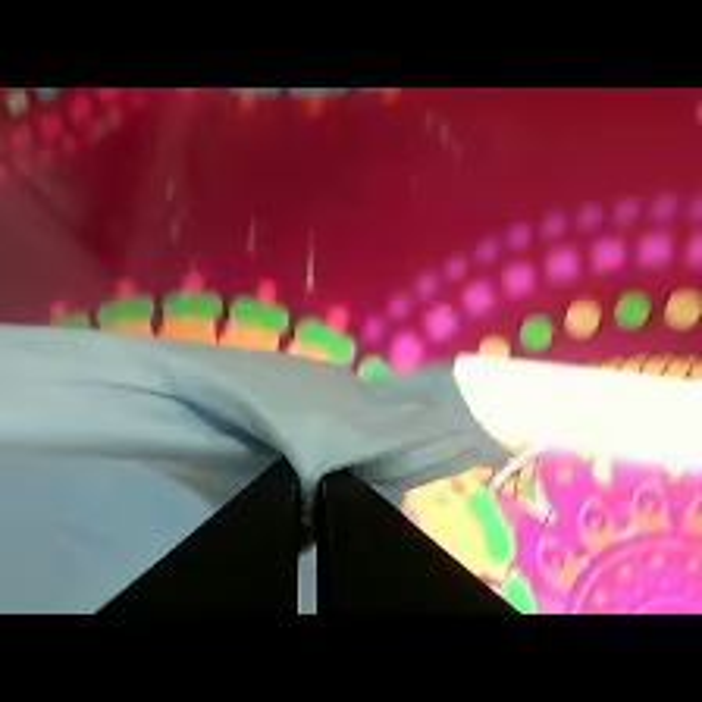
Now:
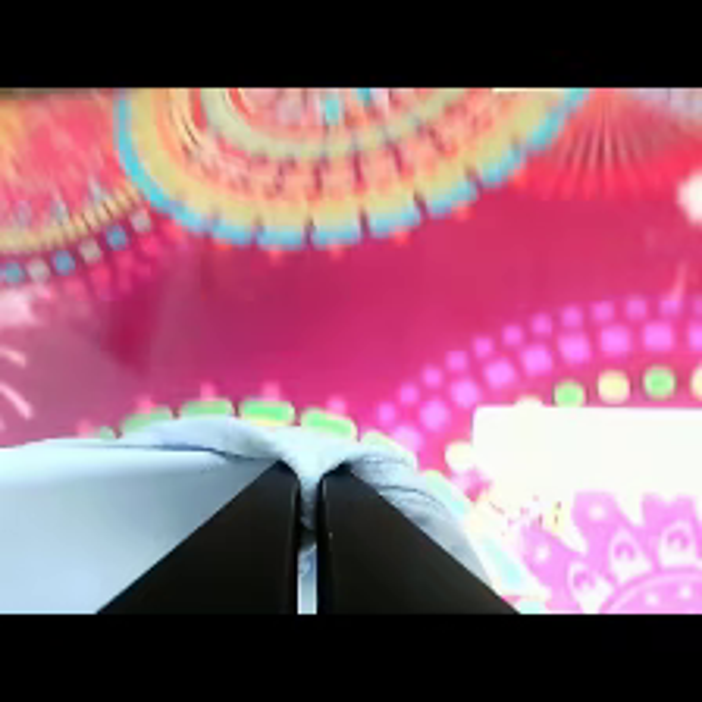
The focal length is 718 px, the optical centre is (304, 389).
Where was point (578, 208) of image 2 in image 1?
out of view
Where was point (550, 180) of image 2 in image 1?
out of view
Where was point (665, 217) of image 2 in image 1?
out of view
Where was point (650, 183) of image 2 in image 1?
out of view
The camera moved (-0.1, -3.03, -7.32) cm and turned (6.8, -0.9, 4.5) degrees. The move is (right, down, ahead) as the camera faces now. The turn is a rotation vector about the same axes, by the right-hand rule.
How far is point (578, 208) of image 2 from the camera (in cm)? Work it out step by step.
In image 1: out of view, so can't triangulate
Depth by eye ≈ 64.8 cm
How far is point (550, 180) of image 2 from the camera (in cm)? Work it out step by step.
In image 1: out of view, so can't triangulate
Depth by eye ≈ 66.8 cm
